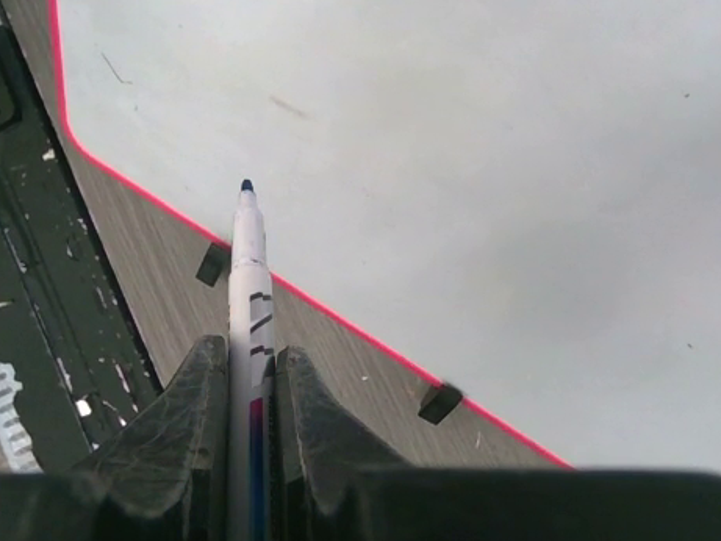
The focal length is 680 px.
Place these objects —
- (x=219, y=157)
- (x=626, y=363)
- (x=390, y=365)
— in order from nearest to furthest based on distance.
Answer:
1. (x=626, y=363)
2. (x=219, y=157)
3. (x=390, y=365)

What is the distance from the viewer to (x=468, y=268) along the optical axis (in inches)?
12.90

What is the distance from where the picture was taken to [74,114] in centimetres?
39.9

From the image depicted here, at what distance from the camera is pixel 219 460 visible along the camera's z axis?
103 mm

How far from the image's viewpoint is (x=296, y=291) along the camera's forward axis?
16.12 inches

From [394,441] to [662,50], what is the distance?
0.28 meters

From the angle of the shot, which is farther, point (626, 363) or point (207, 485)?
point (626, 363)

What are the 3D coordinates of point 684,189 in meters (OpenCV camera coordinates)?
(0.112, -0.028, 0.253)

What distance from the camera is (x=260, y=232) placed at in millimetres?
162

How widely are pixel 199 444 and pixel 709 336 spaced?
0.26 meters

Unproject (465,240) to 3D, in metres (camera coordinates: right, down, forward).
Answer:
(0.046, -0.014, 0.317)

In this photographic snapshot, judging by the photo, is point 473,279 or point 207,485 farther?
point 473,279

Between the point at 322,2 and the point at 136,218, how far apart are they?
0.23 m

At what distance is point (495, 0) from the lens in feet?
0.78

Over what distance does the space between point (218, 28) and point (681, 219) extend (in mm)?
205

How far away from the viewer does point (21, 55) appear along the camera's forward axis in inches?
18.10

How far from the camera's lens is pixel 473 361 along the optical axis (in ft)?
1.22

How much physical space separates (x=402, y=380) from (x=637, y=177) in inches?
8.28

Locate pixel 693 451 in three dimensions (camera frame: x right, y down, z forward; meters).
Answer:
(0.153, 0.084, 0.335)

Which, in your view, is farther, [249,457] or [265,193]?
[265,193]

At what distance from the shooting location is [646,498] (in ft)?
0.12

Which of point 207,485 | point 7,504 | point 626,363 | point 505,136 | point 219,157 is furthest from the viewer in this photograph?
point 219,157

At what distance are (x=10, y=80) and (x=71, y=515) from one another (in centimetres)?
49.9
